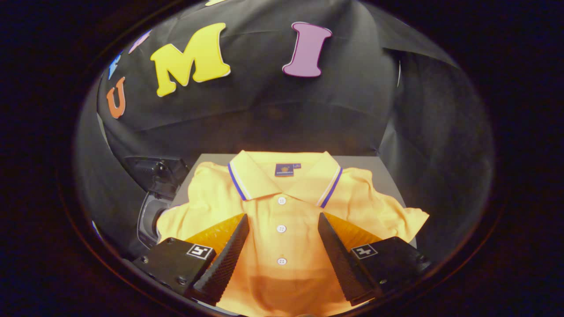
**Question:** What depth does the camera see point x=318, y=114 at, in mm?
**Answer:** 522 mm

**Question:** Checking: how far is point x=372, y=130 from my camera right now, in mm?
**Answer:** 497 mm

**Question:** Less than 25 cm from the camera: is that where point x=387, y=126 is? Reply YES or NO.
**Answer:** NO

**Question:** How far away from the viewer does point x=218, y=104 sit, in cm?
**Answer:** 47.0 cm

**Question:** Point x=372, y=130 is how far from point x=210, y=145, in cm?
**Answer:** 74.8 cm

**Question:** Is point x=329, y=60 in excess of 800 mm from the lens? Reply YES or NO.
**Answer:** NO

